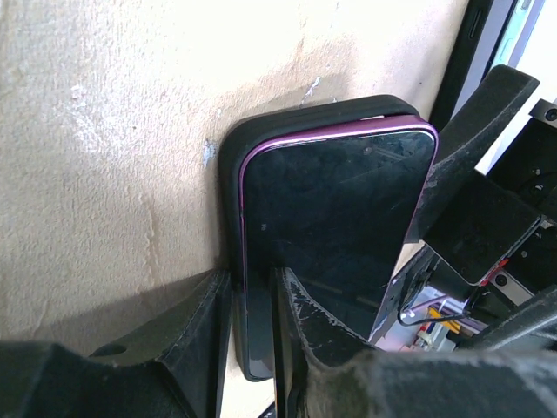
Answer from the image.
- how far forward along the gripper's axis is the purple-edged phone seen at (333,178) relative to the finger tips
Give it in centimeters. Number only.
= 1.6
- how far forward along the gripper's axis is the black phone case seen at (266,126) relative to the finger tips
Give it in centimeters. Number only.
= 1.7
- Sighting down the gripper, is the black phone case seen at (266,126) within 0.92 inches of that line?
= Nope.
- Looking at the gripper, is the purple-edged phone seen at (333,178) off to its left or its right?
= right
